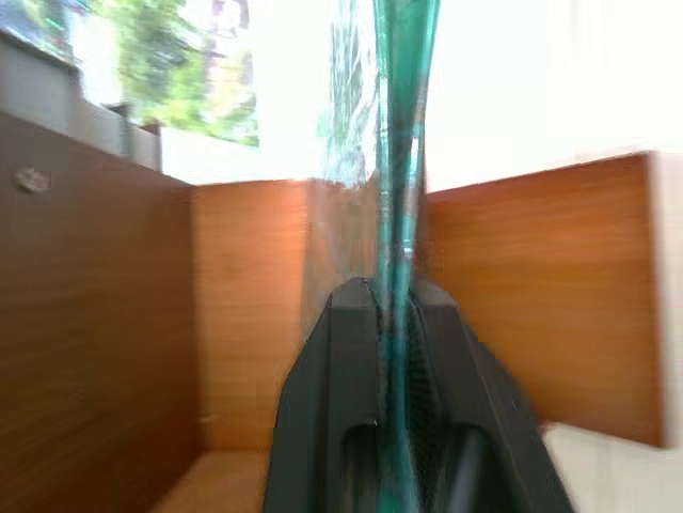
line length the point at x=398, y=176 to the point at x=414, y=479 (millimetres)	54
the point at x=340, y=305 camera depth (millimetres)	77
the point at x=398, y=176 depth from viewpoint (millimetres)	78
camera range to the point at x=414, y=479 (millimetres)	73
the point at x=380, y=193 depth from viewpoint (millimetres)	79
